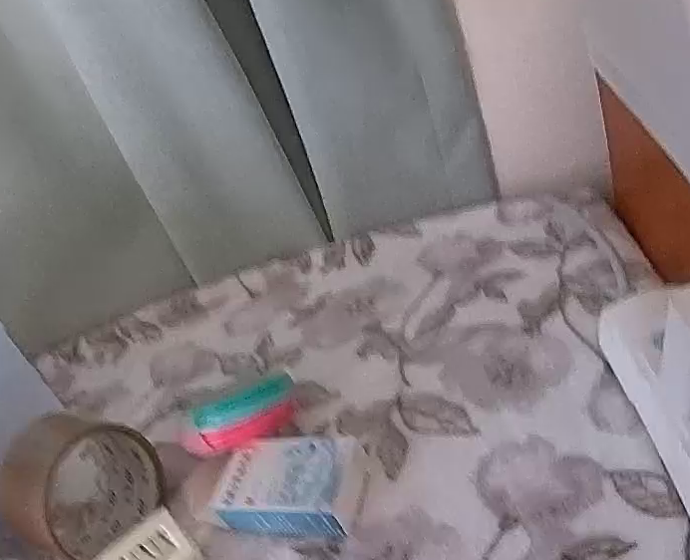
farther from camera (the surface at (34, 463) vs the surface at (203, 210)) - The surface at (203, 210).
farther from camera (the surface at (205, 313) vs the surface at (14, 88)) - The surface at (205, 313).
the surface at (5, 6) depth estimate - 13.6 in.
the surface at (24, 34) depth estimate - 14.2 in.
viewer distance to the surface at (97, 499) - 14.3 in.
